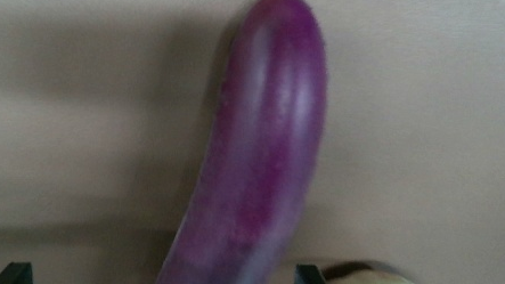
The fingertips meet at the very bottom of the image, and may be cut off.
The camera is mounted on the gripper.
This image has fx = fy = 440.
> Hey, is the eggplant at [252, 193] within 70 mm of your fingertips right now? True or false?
true
